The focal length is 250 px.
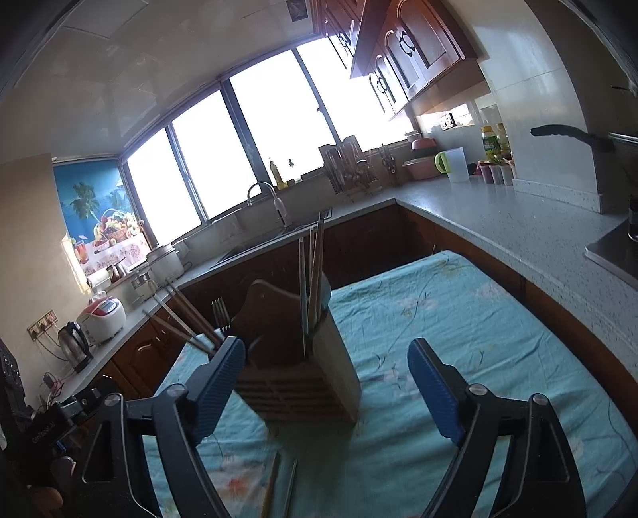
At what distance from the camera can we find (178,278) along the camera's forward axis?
1.673 meters

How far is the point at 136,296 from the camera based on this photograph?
1497mm

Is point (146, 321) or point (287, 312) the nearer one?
point (287, 312)

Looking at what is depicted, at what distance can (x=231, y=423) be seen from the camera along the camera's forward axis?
31.2 cm

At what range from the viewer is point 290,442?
0.255 m

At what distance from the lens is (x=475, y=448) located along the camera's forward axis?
4.1 cm

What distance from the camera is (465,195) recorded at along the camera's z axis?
73.7 centimetres

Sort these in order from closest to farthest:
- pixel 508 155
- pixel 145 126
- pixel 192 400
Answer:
pixel 192 400
pixel 508 155
pixel 145 126

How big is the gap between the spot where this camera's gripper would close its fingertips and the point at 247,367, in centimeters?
15.7

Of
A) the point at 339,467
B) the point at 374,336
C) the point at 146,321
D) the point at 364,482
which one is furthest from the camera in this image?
the point at 146,321

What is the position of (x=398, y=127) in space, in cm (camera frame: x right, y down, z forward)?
(58.0, -113.7, 160.8)

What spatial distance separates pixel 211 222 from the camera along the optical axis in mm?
1938

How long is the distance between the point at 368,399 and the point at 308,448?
0.099 m

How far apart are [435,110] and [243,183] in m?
1.556

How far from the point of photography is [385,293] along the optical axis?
0.494 meters

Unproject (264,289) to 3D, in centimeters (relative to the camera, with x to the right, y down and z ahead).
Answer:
(-6.8, 1.8, 27.3)

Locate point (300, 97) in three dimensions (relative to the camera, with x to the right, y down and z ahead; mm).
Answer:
(-190, -1395, 1580)

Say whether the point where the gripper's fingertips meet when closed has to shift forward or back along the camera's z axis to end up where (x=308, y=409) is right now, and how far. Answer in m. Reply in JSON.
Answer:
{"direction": "forward", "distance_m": 0.127}

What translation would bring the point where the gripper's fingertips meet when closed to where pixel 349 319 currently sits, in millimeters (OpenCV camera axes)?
(47, 52, 336)

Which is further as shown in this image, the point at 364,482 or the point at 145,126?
the point at 145,126

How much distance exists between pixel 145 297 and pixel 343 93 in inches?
86.43

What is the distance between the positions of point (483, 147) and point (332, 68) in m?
1.369

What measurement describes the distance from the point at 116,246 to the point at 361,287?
2.146 metres

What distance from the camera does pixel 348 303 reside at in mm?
514

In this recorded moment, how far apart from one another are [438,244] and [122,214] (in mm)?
2502

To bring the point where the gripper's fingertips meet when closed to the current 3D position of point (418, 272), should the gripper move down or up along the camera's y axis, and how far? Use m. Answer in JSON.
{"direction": "up", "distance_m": 0.038}

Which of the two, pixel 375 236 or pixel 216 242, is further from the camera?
pixel 216 242
